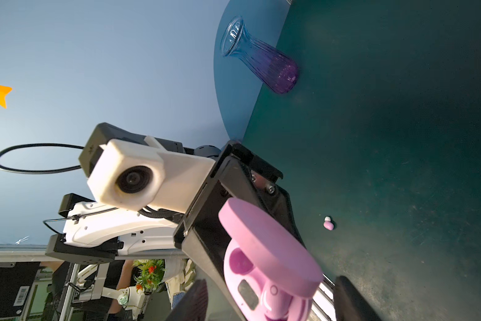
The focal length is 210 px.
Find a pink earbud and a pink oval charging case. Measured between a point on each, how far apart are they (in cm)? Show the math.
Pink earbud: at (281, 305), depth: about 9.7 cm
Pink oval charging case: at (273, 273), depth: about 8.3 cm
Difference across the image: about 2.1 cm
Depth difference = 9.7 - 8.3 = 1.4 cm
Total distance = sqrt(difference across the image^2 + depth difference^2) = sqrt(2.1^2 + 1.4^2) = 2.5 cm
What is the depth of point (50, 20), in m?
0.485
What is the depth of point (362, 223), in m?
0.397
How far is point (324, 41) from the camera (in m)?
0.580
